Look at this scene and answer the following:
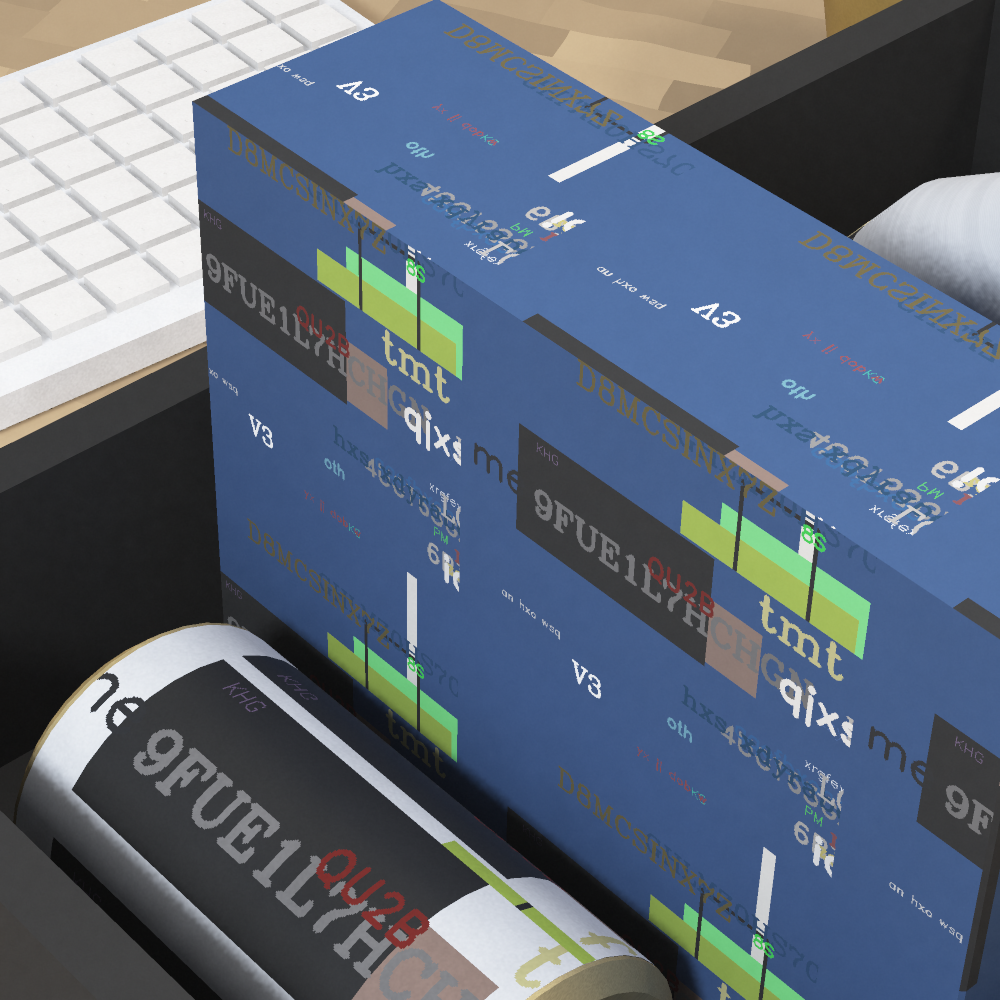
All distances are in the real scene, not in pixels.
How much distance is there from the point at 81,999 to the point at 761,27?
0.469 meters

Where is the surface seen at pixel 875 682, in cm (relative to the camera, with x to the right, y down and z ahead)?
(5.8, 2.8, 41.6)

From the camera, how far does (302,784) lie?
49.1 cm

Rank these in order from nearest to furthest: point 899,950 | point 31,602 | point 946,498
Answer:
1. point 946,498
2. point 899,950
3. point 31,602

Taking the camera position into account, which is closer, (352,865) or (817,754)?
(817,754)

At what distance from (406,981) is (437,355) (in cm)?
10.7

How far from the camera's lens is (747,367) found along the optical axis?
43.9cm

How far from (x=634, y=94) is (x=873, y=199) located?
0.116m

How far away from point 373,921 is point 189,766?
0.051 meters

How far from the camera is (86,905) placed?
0.461 meters

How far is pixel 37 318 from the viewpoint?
68.7cm

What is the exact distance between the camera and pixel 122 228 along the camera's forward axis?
71.7cm

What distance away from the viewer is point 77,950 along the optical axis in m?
0.453

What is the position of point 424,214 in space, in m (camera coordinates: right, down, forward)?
(-0.013, -0.050, 0.471)

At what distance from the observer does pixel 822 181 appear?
2.266ft

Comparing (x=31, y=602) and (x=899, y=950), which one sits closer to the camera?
(x=899, y=950)

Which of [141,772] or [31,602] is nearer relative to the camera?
[141,772]

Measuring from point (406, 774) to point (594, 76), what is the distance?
35.8cm

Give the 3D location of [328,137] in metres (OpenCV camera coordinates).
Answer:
(-0.031, -0.065, 0.490)

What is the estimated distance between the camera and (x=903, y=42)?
68.5 cm

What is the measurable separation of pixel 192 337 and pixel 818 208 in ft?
0.540

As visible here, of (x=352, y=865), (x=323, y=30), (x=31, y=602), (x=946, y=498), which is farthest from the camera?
(x=323, y=30)

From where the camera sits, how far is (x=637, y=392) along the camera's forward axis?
433mm
